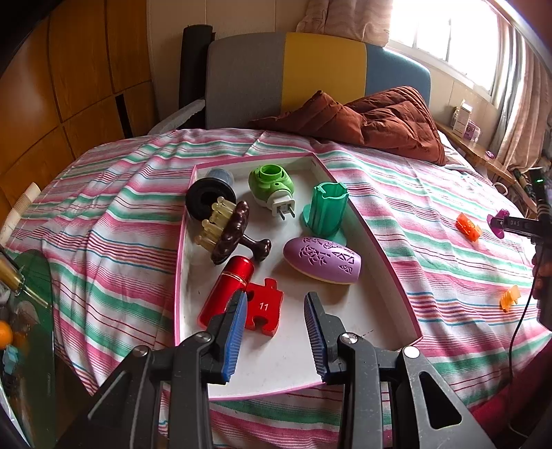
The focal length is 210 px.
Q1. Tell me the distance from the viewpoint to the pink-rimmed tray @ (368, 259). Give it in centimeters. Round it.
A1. Approximately 21 centimeters

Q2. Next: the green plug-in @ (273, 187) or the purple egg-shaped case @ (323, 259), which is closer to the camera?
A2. The purple egg-shaped case

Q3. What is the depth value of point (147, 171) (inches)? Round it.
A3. Approximately 13 inches

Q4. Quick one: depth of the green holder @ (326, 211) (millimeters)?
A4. Approximately 206 millimeters

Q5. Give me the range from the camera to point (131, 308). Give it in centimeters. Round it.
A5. Approximately 17 centimeters

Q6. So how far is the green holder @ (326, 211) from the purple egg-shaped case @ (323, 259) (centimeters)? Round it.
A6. Approximately 5 centimeters

